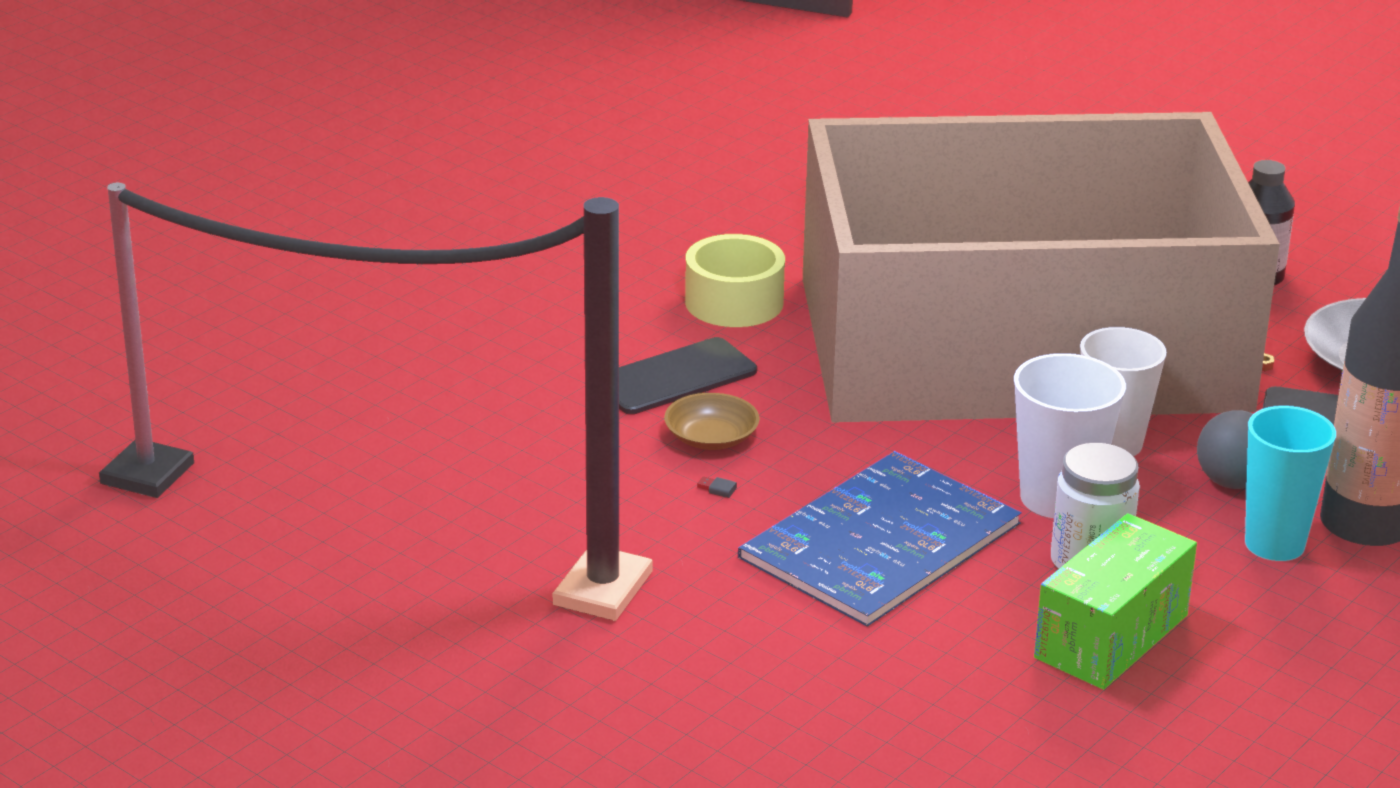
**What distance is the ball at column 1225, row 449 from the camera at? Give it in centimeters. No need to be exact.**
approx. 230 cm

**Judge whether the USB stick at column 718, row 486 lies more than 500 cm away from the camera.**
no

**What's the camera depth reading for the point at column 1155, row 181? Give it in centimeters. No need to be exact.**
approx. 260 cm

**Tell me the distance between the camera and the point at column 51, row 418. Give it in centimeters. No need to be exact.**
approx. 241 cm

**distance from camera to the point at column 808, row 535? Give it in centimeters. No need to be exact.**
approx. 225 cm

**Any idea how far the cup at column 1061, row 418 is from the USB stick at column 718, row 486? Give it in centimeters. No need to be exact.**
approx. 30 cm

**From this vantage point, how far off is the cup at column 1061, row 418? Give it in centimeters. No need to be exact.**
approx. 224 cm

